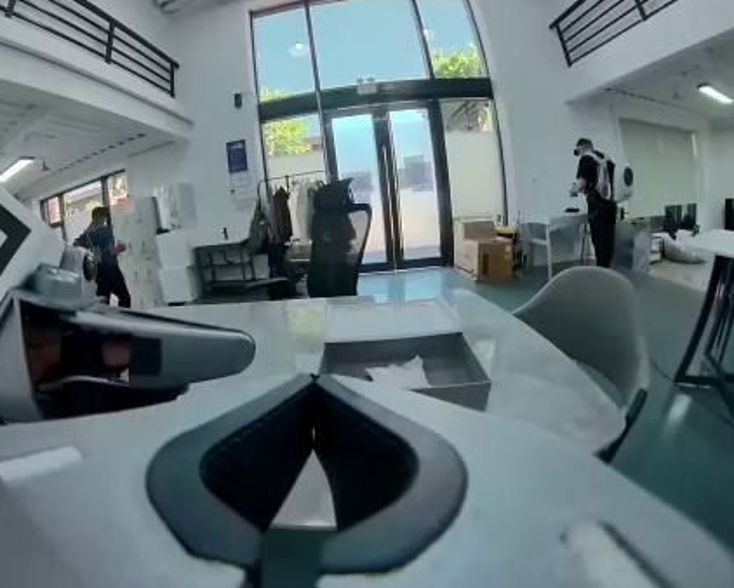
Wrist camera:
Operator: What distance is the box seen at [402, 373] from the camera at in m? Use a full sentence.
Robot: From where the picture was taken, the box seen at [402, 373] is about 0.43 metres away.
